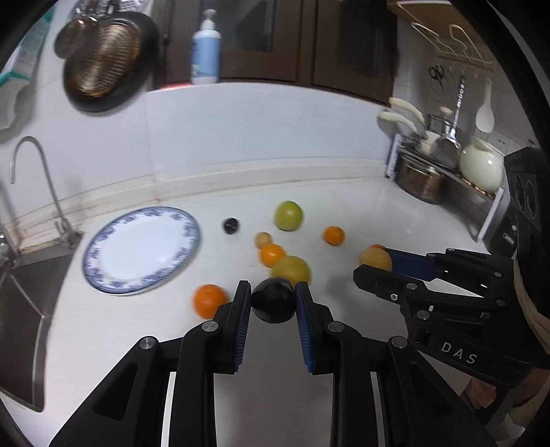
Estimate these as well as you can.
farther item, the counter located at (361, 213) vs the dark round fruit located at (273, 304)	The counter
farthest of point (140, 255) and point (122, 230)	Point (122, 230)
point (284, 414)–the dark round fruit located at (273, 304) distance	13 centimeters
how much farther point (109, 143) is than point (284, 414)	18 centimeters
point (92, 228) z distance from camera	34 centimeters
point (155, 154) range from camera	39 centimeters
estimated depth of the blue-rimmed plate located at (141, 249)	30 centimeters
